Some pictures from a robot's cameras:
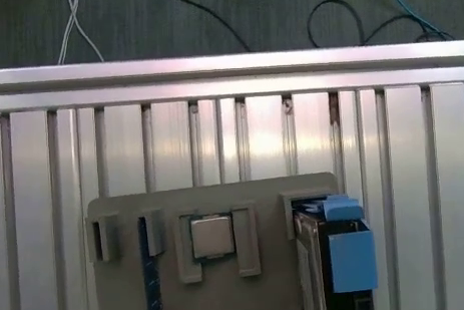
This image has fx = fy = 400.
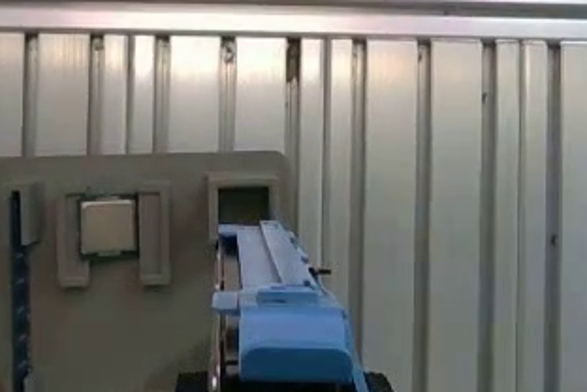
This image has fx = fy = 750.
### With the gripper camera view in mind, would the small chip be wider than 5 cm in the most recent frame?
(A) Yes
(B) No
(B) No

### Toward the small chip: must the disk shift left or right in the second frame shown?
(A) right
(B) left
(B) left

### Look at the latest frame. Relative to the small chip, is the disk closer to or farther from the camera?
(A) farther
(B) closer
(B) closer

